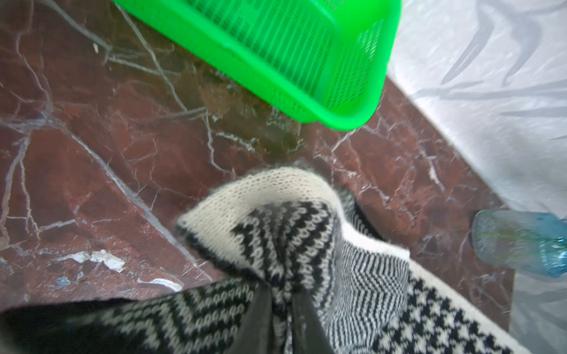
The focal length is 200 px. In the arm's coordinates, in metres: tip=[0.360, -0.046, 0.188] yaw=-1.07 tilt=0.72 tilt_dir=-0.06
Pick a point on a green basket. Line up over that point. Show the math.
Green basket: at (306, 52)
Going straight down, the gripper lands at: (282, 288)
Gap right in the image ≈ 0.119 m
Gap up in the image ≈ 0.265 m
Image right, in the arm's axes = (cos(yaw), sin(yaw)) = (cos(-1.07), sin(-1.07)) = (0.480, -0.877)
Image up, in the arm's axes = (-sin(yaw), cos(yaw)) = (0.877, 0.480)
Move = gap right × image right + gap up × image up = 0.119 × (0.480, -0.877) + 0.265 × (0.877, 0.480) = (0.290, 0.023) m
Target = tip + move = (0.360, -0.046) + (0.290, 0.023) = (0.650, -0.023) m
Length of the move = √(0.290² + 0.023²) = 0.291 m
Already lined up (within 0.02 m)? 0.291 ≥ 0.02, so no
